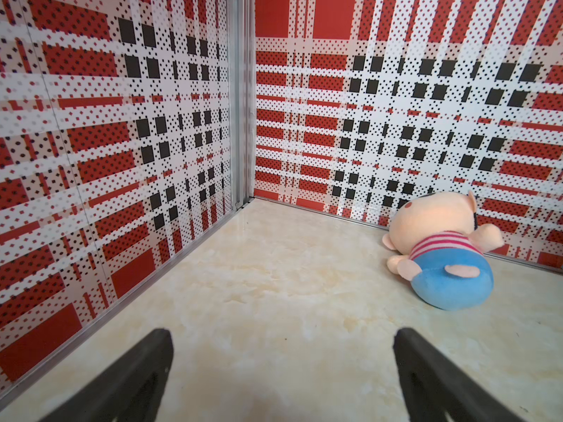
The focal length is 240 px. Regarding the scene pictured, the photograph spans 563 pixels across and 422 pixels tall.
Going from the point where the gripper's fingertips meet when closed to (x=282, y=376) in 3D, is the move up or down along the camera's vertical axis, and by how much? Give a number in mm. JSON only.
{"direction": "down", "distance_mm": 99}

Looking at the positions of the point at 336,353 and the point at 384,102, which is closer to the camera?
the point at 336,353

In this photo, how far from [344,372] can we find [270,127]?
1.506ft

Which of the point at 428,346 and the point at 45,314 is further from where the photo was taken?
the point at 45,314

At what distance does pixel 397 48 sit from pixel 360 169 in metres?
0.21

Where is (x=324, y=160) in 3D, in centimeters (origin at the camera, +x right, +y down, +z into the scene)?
(9.6, -10.5, 52.5)

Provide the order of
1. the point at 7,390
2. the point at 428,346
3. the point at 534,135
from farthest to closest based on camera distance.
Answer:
1. the point at 534,135
2. the point at 7,390
3. the point at 428,346

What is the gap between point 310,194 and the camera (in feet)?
1.86

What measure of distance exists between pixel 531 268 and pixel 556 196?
126mm

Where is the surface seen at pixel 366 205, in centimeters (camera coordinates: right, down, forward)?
(19.0, -1.2, 53.0)

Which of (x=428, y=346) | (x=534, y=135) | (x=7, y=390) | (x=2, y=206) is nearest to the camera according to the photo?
(x=428, y=346)

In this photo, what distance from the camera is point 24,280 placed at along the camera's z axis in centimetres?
23.1

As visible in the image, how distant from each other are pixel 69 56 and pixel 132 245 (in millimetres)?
224

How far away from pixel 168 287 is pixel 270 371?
6.62 inches

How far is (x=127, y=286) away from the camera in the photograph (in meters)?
0.35

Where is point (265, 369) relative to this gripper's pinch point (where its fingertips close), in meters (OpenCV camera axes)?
(-0.014, 0.095, 0.136)

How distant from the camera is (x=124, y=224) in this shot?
0.32 metres

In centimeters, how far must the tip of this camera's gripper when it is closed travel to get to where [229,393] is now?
16.1

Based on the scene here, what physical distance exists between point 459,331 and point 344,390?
0.550ft

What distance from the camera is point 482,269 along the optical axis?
27.4 cm

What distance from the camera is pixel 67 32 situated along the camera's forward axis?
0.22 metres

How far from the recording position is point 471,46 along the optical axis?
0.37 meters

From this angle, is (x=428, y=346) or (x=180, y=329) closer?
(x=428, y=346)

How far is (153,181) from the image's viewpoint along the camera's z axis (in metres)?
0.36

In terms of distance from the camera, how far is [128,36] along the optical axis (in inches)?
10.65

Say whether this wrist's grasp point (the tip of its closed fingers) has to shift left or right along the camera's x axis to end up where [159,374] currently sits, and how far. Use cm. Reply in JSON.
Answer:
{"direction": "left", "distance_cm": 4.4}

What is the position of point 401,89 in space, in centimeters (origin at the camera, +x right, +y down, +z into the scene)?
(21.6, -20.6, 42.6)
